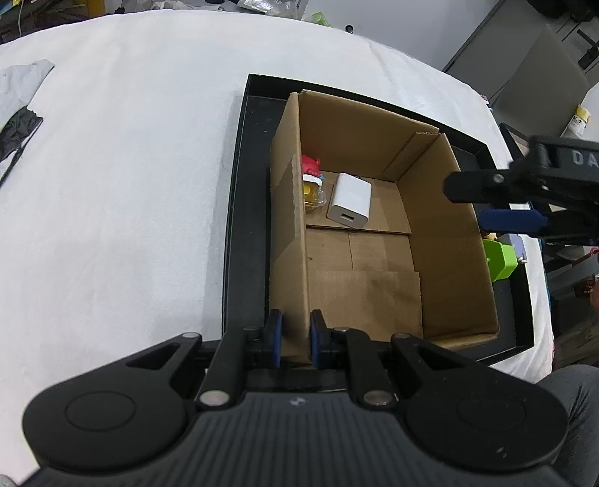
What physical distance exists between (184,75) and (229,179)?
0.20 m

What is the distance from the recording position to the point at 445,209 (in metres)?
0.23

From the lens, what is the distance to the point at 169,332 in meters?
0.21

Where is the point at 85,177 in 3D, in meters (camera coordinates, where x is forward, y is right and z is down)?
(0.229, -0.227, -0.078)

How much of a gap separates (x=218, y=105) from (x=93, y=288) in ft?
0.82

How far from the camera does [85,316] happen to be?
18.8 centimetres

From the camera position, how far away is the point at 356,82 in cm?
39.0

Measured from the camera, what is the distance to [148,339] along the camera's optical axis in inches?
7.87

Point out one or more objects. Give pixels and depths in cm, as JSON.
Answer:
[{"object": "cardboard box", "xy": [374, 225], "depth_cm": 27.6}]

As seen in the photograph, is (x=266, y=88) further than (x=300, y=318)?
Yes

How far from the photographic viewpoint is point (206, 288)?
0.748 ft

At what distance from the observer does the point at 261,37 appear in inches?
14.86

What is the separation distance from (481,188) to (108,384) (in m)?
0.17

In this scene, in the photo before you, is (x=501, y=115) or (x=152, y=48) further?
(x=501, y=115)

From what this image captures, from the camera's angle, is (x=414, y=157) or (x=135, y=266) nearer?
(x=135, y=266)

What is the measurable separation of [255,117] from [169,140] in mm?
107

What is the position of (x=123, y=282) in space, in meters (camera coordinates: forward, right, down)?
(0.209, -0.152, 0.028)

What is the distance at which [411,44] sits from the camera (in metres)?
1.18
